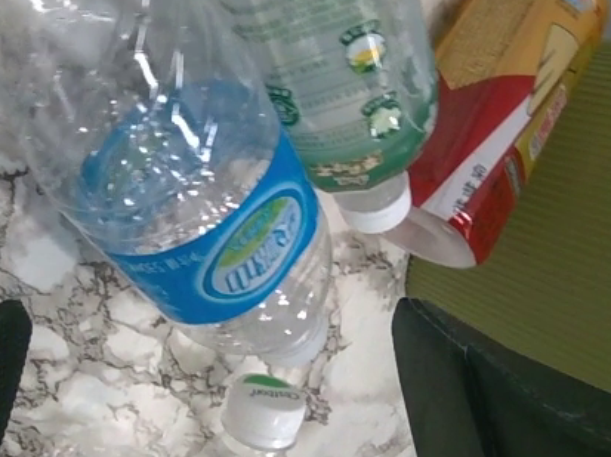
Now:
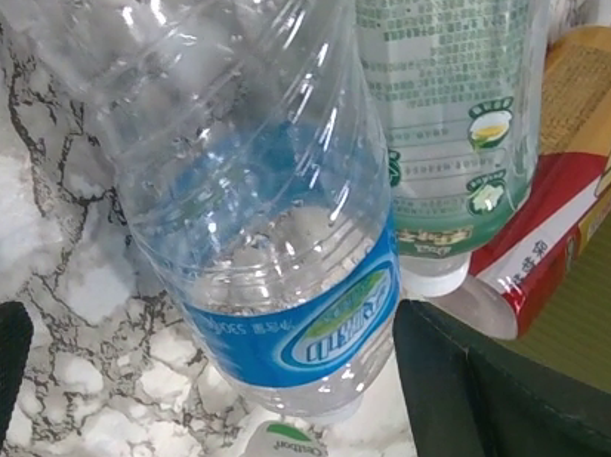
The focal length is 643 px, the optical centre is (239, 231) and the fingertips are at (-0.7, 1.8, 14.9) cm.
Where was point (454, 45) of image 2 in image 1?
out of view
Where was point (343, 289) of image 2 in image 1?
[243, 216]
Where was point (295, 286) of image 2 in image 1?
[191, 216]
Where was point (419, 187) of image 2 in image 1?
[318, 119]
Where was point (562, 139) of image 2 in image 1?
[489, 66]
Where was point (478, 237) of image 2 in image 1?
[392, 161]
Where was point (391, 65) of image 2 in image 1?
[255, 7]
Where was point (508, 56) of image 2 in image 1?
out of view
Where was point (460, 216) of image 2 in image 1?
[365, 142]
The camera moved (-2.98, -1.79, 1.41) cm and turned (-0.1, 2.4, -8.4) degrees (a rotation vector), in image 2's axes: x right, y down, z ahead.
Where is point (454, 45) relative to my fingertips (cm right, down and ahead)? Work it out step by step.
Match in image 1: out of view, so can't triangulate
Depth by eye ≈ 14.4 cm
Right of the camera = (x - centre x) × depth / focal length = (454 - 239) × 14.4 / 643 = 4.8 cm
Down from the camera = (y - centre y) × depth / focal length = (45 - 231) × 14.4 / 643 = -4.2 cm
From the fingertips = (right, down, depth) - fingertips = (4.8, -4.2, 14.4) - (-0.7, 1.8, 14.9) = (5.5, -6.0, -0.5) cm
Is that point where the fingertips would close? no
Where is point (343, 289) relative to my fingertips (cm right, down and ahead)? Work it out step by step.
Match in image 1: (243, 216)
Lens distortion: small
With the camera's turn undone = (243, 216) rotated by (0.1, -2.4, 8.4) degrees = (218, 214)
Parallax in x = 218 - 343 = -125 px
Pixels from centre = 218 - 239 = -21 px
Depth = (focal length × move right - pixels from centre × move ahead) / parallax = (643 × (-2.98) - (-21) × 1.41) / (-125) = (-1916.14 - (-29.61)) / (-125) = -1886.53 / (-125) = 15.1 cm
Right of the camera = (x - centre x) × depth / focal length = (343 - 239) × 15.1 / 643 = 2.4 cm
Down from the camera = (y - centre y) × depth / focal length = (289 - 231) × 15.1 / 643 = 1.4 cm
From the fingertips = (right, down, depth) - fingertips = (2.4, 1.4, 15.1) - (-0.7, 1.8, 14.9) = (3.1, -0.4, 0.2) cm
Is that point where the fingertips would close? maybe
